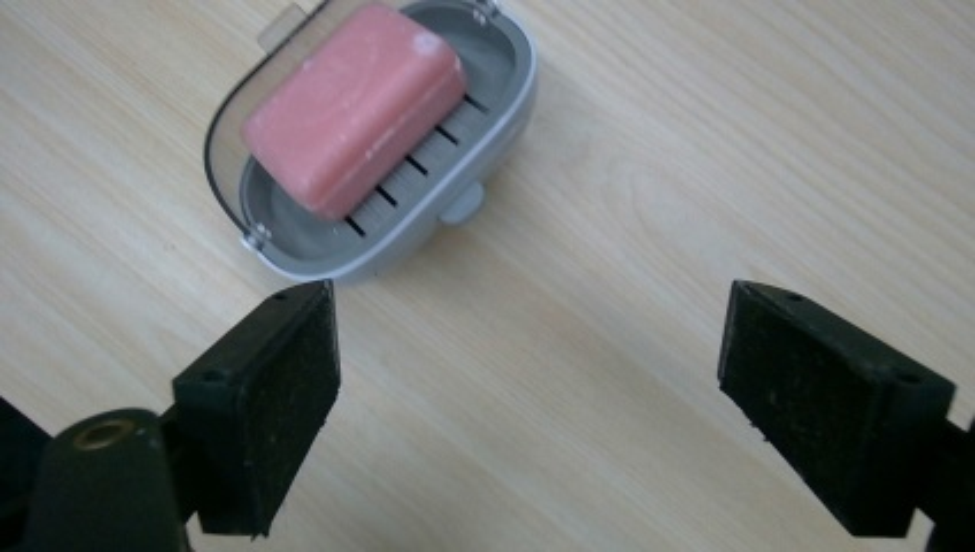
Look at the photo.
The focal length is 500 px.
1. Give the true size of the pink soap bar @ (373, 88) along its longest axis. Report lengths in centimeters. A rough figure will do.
7 centimeters.
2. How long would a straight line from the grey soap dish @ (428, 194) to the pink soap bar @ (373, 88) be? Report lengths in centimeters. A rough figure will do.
4 centimeters.
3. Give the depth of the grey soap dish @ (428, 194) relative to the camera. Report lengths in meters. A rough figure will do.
0.18 meters.
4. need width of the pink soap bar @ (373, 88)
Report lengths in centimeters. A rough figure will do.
5 centimeters.
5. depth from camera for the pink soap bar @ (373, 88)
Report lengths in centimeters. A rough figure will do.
17 centimeters.
